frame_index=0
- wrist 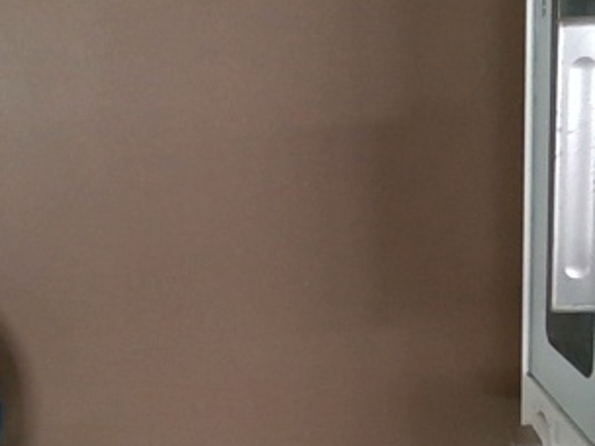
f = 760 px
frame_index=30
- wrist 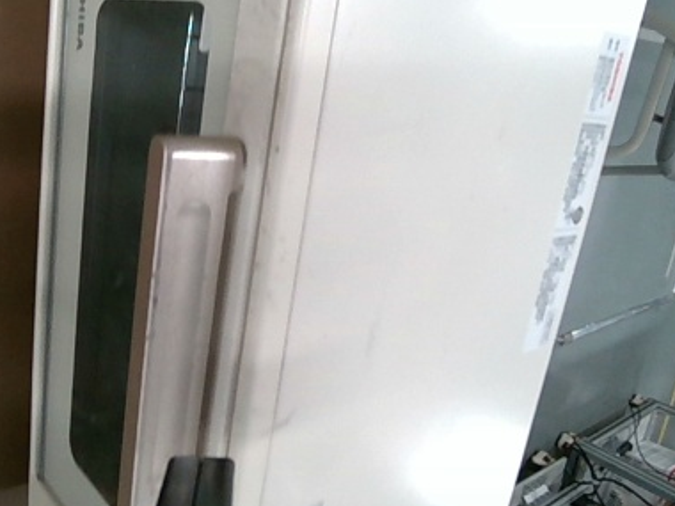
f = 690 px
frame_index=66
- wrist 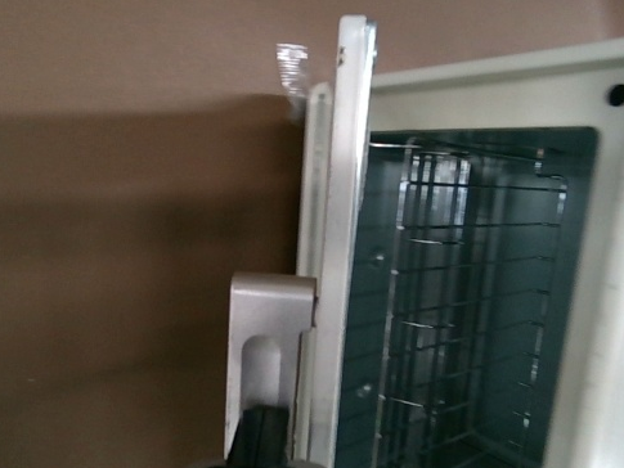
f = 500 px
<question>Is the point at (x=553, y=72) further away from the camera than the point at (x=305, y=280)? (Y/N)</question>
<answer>Y</answer>
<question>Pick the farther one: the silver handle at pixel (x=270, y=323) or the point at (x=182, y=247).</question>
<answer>The point at (x=182, y=247) sits farther back.</answer>
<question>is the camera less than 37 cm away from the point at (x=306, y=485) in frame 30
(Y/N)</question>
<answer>Y</answer>
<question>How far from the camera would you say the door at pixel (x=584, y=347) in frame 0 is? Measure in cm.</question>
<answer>39.7 cm from the camera.</answer>
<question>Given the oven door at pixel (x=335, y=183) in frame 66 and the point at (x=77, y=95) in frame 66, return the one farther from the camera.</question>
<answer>My answer is the point at (x=77, y=95) in frame 66.</answer>
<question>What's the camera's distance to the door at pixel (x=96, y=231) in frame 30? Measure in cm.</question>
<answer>I'd say 29.3 cm.</answer>
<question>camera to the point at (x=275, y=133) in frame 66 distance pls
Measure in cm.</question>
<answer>The depth is 32.5 cm.</answer>
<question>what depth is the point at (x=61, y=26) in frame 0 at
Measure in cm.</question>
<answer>Approximately 53.4 cm.</answer>
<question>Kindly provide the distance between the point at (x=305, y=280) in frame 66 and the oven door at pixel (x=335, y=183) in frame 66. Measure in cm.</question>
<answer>Close to 3.3 cm.</answer>
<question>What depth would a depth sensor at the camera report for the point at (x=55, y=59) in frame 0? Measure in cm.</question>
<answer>Somewhere near 53.6 cm.</answer>
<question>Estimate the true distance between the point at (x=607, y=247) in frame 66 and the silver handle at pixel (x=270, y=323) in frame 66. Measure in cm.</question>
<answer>That's roughly 11.7 cm.</answer>
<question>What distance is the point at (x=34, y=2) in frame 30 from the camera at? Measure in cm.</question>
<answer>That's 33.1 cm.</answer>
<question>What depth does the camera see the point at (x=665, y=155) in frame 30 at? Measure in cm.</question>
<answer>Approximately 194.4 cm.</answer>
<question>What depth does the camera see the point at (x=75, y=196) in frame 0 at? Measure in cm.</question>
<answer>Estimated at 54.6 cm.</answer>
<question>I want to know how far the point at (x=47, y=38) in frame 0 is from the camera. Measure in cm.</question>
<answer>53.4 cm or so.</answer>
